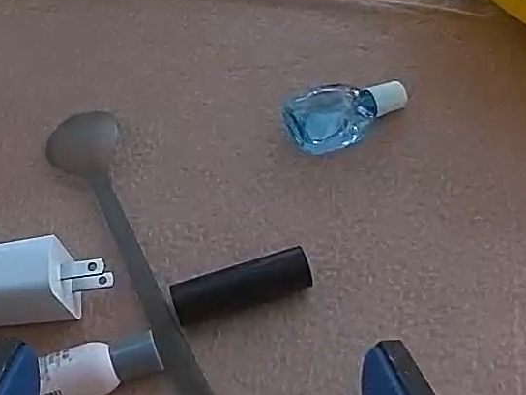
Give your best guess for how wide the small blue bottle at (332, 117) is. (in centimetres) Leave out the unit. 2.7
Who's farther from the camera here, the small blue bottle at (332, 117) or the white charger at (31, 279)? small blue bottle
